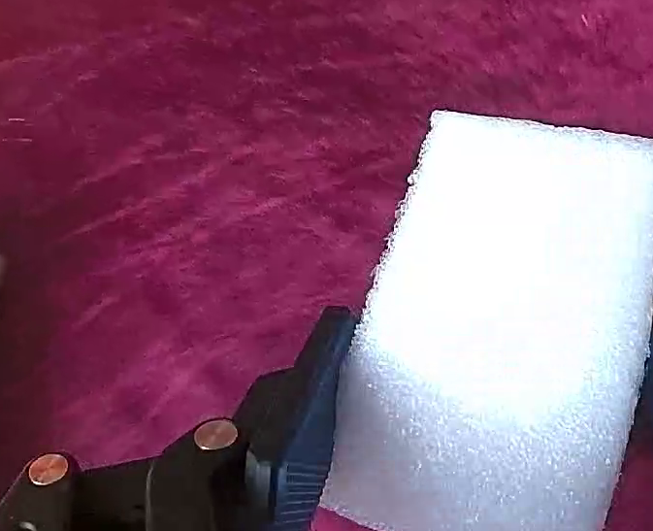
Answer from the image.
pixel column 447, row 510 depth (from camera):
0.097 m
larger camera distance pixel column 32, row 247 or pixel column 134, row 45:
Pixel column 134, row 45
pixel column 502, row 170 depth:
0.113 m
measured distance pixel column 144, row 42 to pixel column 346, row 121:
0.151 m
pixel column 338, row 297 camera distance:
0.181 m
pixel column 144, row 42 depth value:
0.306 m
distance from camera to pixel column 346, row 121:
0.229 m
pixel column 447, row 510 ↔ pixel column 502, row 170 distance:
0.066 m
